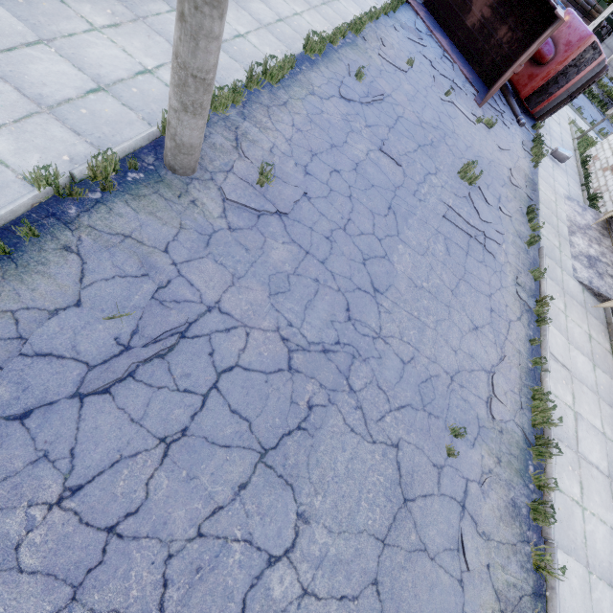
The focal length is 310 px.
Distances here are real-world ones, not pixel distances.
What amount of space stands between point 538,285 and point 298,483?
865cm

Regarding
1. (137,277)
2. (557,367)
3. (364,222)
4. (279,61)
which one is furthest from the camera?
(557,367)

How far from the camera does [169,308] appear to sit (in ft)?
12.7

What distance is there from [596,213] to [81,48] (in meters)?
17.7

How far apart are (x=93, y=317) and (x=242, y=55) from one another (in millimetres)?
6616

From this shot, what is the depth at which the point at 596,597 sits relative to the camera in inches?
199

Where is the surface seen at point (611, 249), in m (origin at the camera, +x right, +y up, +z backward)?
(11.52, 2.15, -11.58)

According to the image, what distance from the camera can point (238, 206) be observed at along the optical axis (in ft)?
16.4

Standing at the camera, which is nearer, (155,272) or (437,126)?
(155,272)

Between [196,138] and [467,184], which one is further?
[467,184]

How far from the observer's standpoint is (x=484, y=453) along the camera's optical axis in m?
5.22

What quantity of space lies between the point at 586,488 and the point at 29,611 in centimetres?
860

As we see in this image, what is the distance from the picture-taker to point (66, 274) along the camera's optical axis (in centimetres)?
351

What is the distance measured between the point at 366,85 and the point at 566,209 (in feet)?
31.8

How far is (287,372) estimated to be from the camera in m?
4.23

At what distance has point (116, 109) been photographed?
4.70 meters

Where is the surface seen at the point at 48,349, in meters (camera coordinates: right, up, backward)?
(-2.63, -0.43, -3.12)

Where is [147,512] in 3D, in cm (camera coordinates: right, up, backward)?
(-156, -202, -299)

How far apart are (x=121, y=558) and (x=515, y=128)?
1856cm

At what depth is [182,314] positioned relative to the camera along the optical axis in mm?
3814

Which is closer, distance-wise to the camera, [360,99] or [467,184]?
[360,99]

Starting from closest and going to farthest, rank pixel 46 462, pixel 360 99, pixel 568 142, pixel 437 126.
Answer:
1. pixel 46 462
2. pixel 360 99
3. pixel 437 126
4. pixel 568 142

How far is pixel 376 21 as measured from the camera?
37.1ft
